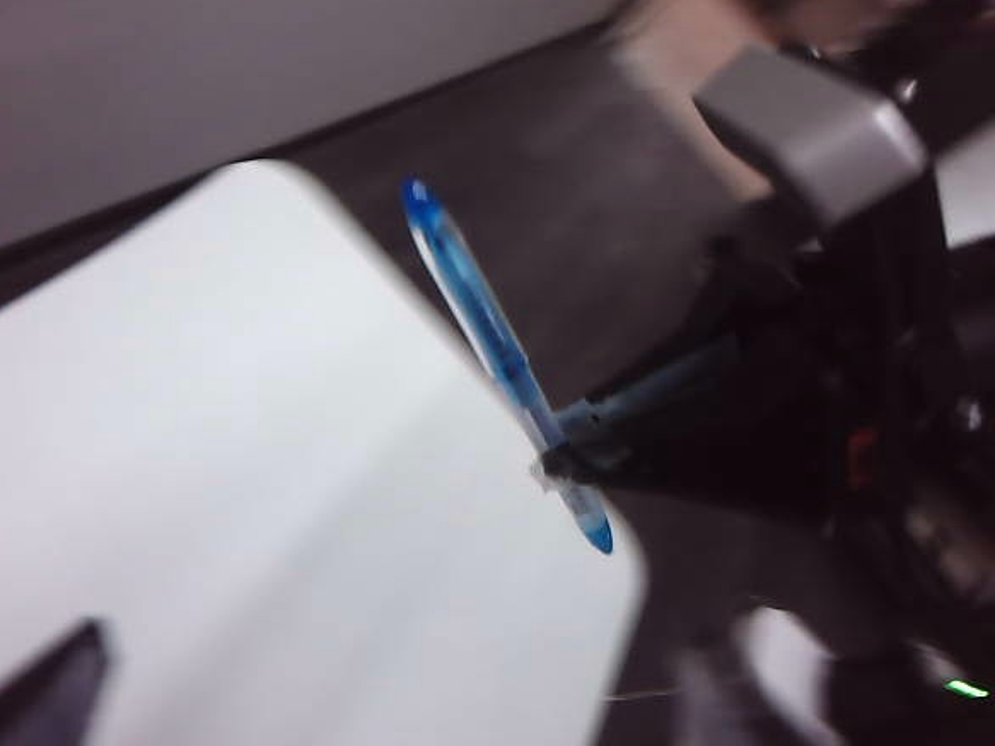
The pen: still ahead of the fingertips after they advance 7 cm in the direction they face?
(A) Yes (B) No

(A)

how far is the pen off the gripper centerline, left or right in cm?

right: 0.5 cm

